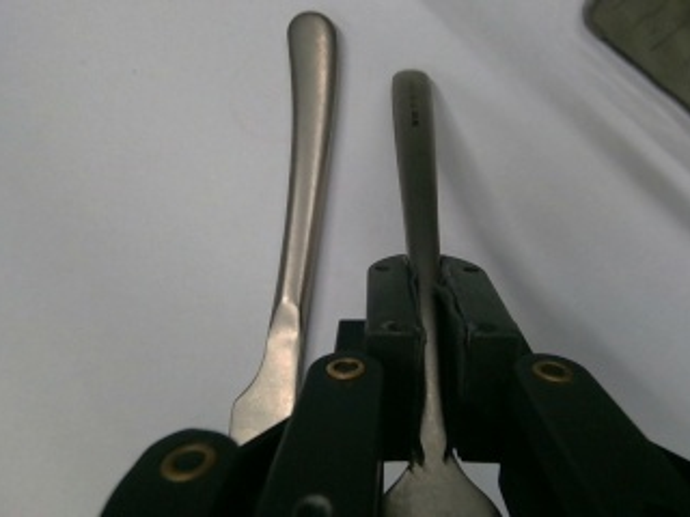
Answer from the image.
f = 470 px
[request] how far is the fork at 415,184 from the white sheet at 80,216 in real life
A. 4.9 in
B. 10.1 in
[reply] A
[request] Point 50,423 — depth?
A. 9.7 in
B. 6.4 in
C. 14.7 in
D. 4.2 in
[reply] B
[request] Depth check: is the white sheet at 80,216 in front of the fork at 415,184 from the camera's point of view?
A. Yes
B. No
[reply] B
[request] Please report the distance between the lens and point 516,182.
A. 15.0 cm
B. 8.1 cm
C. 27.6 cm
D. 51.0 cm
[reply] A
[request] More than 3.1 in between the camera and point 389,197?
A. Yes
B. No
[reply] A
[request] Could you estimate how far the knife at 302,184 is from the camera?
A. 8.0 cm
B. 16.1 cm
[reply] B
